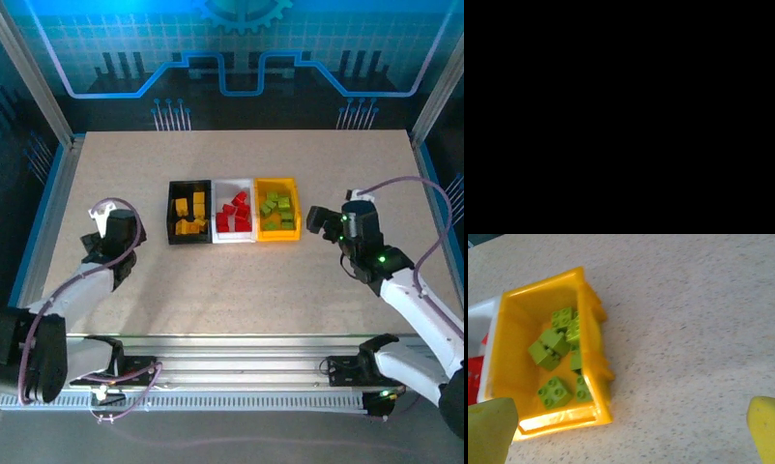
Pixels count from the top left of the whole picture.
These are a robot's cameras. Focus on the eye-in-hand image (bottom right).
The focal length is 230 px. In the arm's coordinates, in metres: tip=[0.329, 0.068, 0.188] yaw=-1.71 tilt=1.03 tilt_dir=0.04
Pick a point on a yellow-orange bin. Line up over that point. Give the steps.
Yellow-orange bin: pixel (514, 333)
Spot straight below the gripper: (682, 441)
Gap right in the picture ≈ -0.190 m
Gap up in the picture ≈ 0.127 m
Picture right, in the arm's axes = (cos(yaw), sin(yaw)) = (cos(-1.71), sin(-1.71)) = (-0.139, -0.990)
Picture up, in the arm's axes = (-sin(yaw), cos(yaw)) = (0.990, -0.139)
Move = gap right × picture right + gap up × picture up = -0.190 × (-0.139, -0.990) + 0.127 × (0.990, -0.139) = (0.152, 0.170) m
New position = tip + move = (0.329, 0.068) + (0.152, 0.170) = (0.481, 0.238) m
Length of the move = √(0.152² + 0.170²) = 0.228 m
Lined up before the move (within 0.02 m)? 0.228 ≥ 0.02, so no
